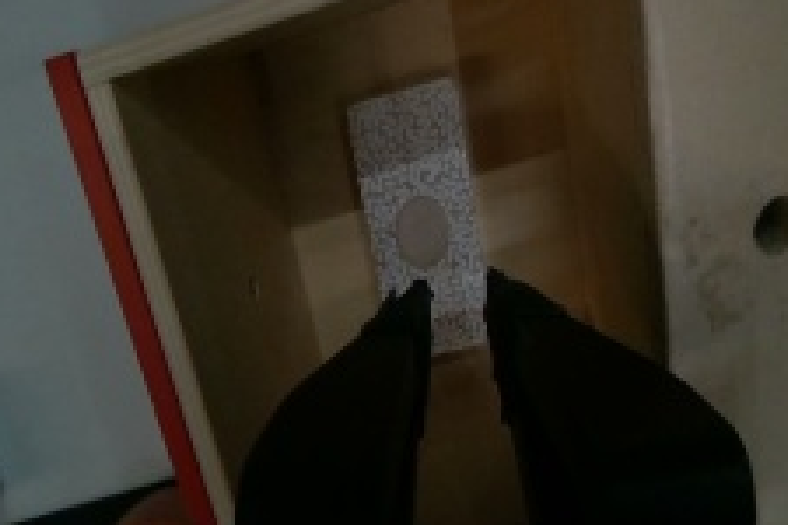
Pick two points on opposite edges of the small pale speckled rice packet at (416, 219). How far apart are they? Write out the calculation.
Physical span ≈ 3.7 cm
Edges: (368, 228), (479, 209)
Span in pixels = √((479 - 368)² + (228 - 209)²) = 113 px
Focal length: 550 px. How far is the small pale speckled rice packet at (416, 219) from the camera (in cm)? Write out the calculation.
Depth = focal length × physical span / span in pixels = 550 × 3.7 / 113 = 18.0 cm
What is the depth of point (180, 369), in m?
0.106
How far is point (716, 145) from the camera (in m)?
0.093
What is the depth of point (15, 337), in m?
0.212
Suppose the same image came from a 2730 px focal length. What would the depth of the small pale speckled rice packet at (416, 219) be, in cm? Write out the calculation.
Depth = focal length × physical span / span in pixels = 2730 × 3.7 / 113 = 89.4 cm
